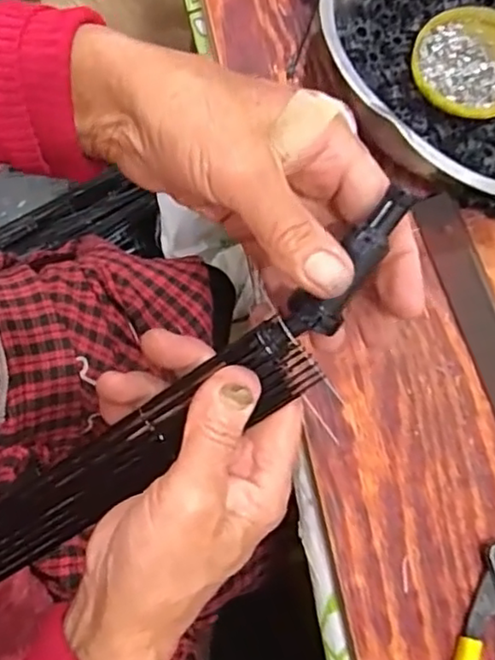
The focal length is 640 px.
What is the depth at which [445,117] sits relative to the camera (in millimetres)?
467

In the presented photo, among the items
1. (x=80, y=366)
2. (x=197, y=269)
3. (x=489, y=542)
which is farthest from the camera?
(x=197, y=269)

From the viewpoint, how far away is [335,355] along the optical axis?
1.415ft

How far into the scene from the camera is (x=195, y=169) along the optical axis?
9.24 inches

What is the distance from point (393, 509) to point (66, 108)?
12.24 inches

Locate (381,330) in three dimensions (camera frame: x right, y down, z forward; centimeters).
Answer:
(5.7, 0.0, 28.3)

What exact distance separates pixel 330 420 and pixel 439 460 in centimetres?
7.5

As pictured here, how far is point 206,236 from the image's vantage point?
110.4 cm

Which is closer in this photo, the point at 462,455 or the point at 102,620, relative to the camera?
the point at 102,620

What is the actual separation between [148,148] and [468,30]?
0.339 metres

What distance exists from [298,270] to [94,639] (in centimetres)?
16.8

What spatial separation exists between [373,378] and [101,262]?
321 millimetres

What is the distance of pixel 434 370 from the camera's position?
0.445 metres

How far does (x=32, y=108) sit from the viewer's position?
0.837 ft

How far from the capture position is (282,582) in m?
1.246

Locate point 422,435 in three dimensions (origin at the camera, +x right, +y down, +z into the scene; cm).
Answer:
(11.2, 6.8, 43.3)

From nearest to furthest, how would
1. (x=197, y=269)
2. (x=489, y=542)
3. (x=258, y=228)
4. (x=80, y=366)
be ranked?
1. (x=258, y=228)
2. (x=489, y=542)
3. (x=80, y=366)
4. (x=197, y=269)

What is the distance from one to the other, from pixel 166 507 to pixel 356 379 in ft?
0.689

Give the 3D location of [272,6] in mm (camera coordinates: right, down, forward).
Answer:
(19, -245, 476)

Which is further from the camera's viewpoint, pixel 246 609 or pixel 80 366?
pixel 246 609

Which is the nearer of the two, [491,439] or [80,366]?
[491,439]

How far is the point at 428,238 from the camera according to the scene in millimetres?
460

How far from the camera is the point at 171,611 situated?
9.98 inches
